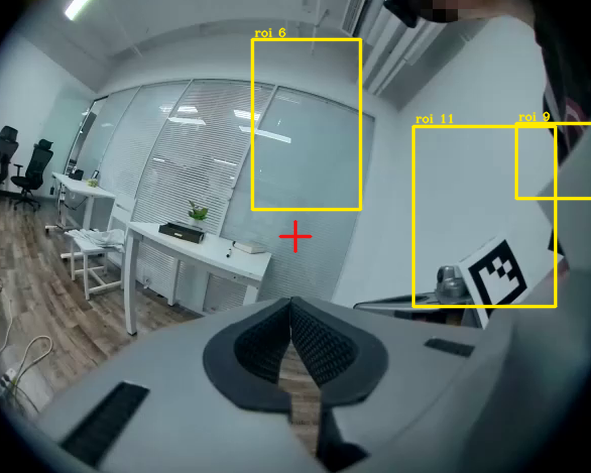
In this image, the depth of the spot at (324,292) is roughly 1.30 meters.
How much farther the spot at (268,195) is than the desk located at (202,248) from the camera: 0.52 meters.
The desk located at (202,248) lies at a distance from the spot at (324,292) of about 1.04 meters.
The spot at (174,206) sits 1.16 meters from the camera.
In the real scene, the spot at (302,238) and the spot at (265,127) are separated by 1.07 meters, point to point.
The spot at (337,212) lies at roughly 1.28 meters from the camera.
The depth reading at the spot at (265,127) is 1.19 meters.
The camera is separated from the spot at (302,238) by 1.26 meters.
